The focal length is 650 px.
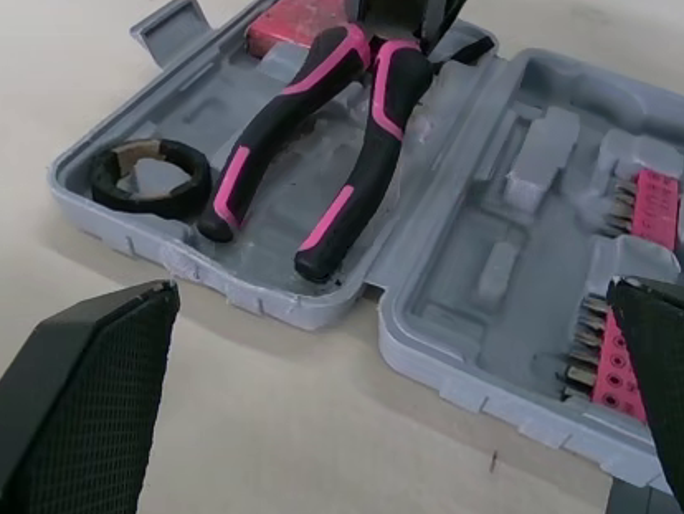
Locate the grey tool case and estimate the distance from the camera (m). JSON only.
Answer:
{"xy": [479, 285], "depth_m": 0.227}

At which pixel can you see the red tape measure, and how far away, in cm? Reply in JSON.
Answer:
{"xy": [289, 14], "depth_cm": 32.0}

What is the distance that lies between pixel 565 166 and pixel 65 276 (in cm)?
19.9

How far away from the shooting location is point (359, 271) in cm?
21.7

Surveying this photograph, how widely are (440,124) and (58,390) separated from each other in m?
0.239

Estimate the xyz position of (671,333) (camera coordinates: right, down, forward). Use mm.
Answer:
(43, 10, 84)

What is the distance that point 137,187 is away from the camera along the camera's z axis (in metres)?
0.242

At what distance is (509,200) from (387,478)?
0.400 ft

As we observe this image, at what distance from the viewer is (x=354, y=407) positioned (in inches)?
7.88

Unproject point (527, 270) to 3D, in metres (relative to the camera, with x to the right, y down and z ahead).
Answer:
(0.066, 0.005, 0.235)

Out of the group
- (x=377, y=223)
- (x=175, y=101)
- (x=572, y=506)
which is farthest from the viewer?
(x=175, y=101)

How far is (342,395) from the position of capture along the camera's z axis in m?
0.202

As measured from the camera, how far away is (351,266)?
223mm

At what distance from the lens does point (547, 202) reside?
261 millimetres

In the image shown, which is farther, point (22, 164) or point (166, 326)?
point (22, 164)

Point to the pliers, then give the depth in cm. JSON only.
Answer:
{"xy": [372, 167], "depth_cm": 22.4}

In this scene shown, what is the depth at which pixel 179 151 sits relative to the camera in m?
0.251

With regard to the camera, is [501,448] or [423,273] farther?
[423,273]

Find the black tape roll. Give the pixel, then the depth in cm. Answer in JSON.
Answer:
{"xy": [152, 174], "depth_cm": 24.7}

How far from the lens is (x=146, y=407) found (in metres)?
0.088

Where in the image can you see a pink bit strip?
[618, 375]

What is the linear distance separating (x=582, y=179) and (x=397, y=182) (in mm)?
82
